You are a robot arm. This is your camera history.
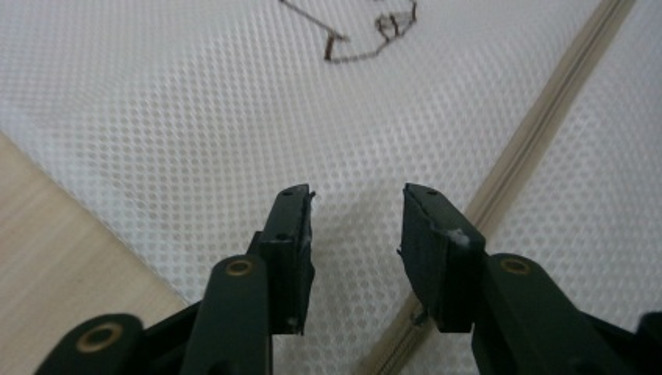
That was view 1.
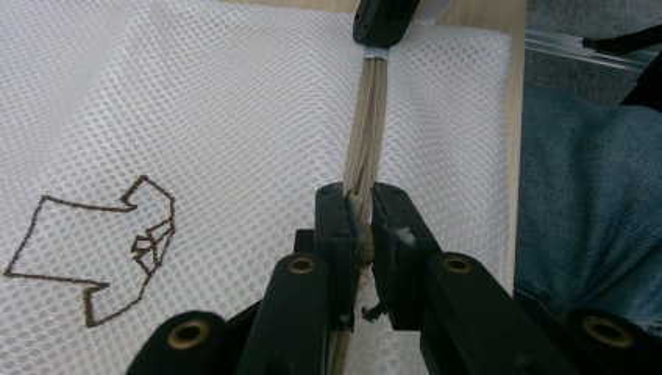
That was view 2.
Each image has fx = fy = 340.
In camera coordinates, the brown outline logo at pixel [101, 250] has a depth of 14.1 cm.
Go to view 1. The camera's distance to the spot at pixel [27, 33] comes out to 16.6 cm.
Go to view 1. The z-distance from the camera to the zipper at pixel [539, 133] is 14.9 cm.
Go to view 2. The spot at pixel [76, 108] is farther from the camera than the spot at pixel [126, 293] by 3.5 cm.
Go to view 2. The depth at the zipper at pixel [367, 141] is 16.2 cm.
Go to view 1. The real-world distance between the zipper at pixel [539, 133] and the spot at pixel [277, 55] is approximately 12.6 cm.
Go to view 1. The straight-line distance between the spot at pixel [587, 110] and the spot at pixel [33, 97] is 25.2 cm.
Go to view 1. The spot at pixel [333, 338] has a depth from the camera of 10.1 cm.
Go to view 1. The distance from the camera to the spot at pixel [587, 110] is 15.1 cm.
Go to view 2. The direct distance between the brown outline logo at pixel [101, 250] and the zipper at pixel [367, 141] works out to 12.6 cm.
